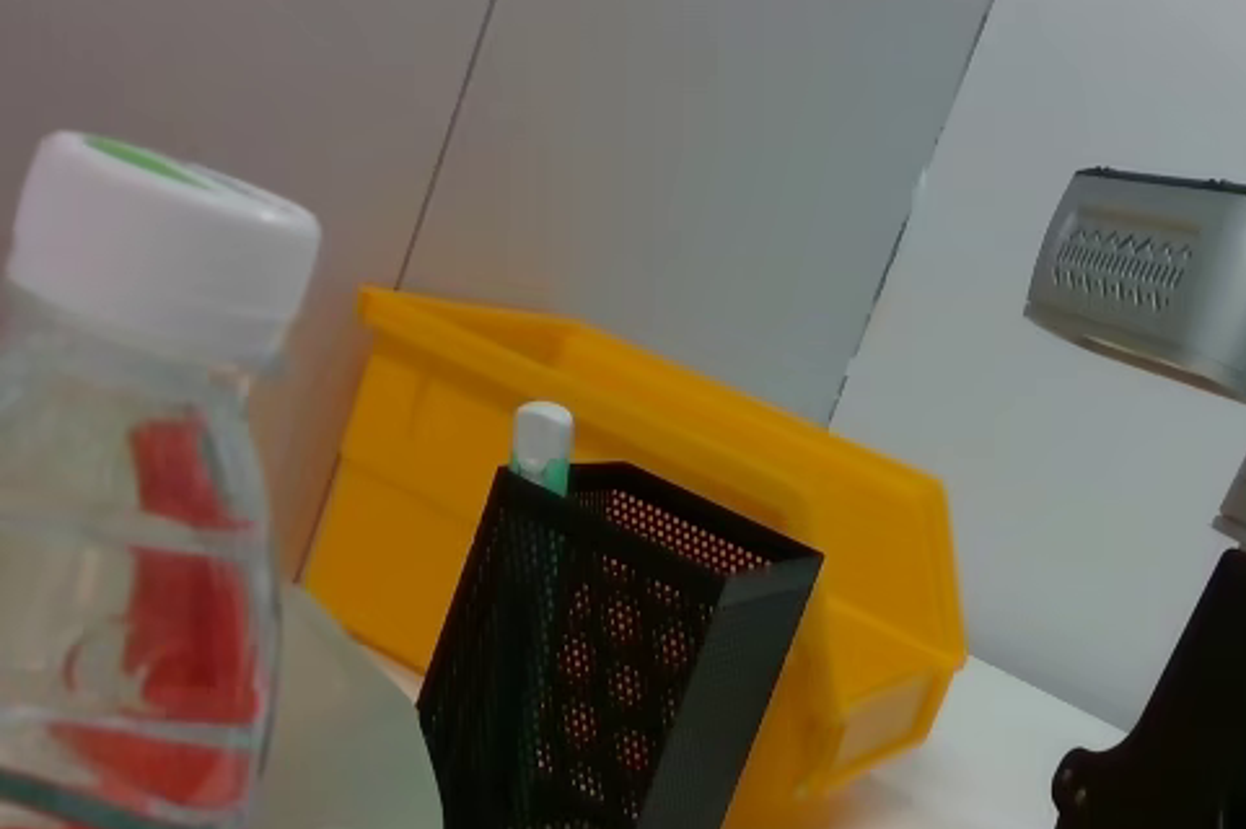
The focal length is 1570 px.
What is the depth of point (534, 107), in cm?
59.9
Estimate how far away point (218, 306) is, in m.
0.179
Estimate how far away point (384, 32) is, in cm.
52.1
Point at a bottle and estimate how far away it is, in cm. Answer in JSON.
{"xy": [130, 597], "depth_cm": 18.5}
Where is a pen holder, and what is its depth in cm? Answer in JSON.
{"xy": [610, 724], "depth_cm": 40.0}
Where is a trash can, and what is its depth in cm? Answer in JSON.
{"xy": [781, 519], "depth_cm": 48.3}
